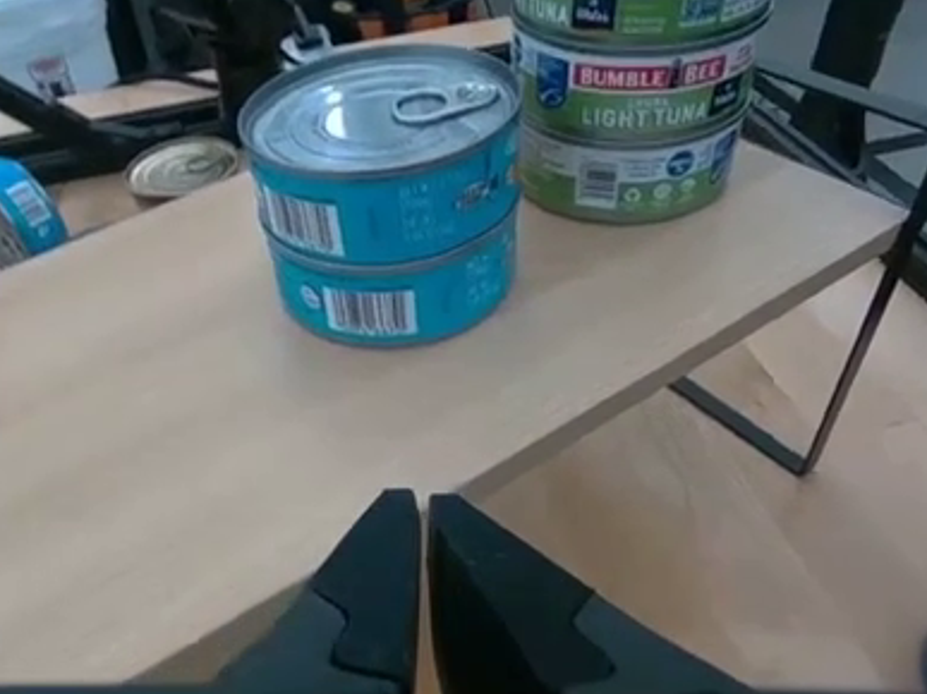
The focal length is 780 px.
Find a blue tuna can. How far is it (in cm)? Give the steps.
Pixel: (377, 130)
Edge pixels: (250, 155), (516, 155)
Size in the image = 516 - 250 = 266 px
Physical size ≈ 7.6 cm
Depth = focal length · physical size / size in the image = 780 · 7.6 / 266 = 22.3 cm
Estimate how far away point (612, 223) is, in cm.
28.0
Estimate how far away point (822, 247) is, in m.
0.259
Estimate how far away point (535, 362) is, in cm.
23.6
